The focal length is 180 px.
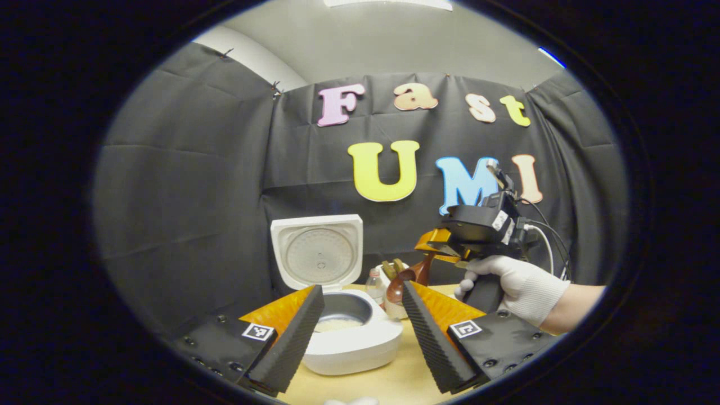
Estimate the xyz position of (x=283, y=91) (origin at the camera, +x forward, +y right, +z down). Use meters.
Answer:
(1.048, -0.612, -1.017)

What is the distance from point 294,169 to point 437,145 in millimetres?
815

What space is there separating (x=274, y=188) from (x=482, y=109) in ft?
4.72

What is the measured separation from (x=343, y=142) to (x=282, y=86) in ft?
2.91

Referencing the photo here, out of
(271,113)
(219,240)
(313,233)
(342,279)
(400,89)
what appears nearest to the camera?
(313,233)

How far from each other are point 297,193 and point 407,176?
1.983 feet

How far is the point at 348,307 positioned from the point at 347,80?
1.43 metres

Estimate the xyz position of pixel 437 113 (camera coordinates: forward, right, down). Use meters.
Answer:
(0.847, 0.444, -0.609)

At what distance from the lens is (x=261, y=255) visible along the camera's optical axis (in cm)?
88.0

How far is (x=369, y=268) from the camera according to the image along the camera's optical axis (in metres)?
0.92

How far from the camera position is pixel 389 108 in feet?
2.96

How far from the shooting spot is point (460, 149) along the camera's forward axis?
0.83m

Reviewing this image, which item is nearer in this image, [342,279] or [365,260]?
[342,279]

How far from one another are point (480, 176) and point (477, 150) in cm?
17.7

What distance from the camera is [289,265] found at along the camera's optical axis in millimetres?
486

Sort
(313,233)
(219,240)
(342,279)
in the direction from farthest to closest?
(219,240), (342,279), (313,233)

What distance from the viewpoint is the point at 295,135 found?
0.98 metres

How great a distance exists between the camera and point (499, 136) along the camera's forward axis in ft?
2.56

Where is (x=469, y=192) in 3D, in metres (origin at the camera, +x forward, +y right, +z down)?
(0.827, 0.574, -0.078)

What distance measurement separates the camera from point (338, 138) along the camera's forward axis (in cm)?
94.5

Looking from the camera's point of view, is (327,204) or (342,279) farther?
(327,204)

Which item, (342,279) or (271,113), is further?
(271,113)

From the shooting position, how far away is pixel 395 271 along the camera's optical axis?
645 millimetres
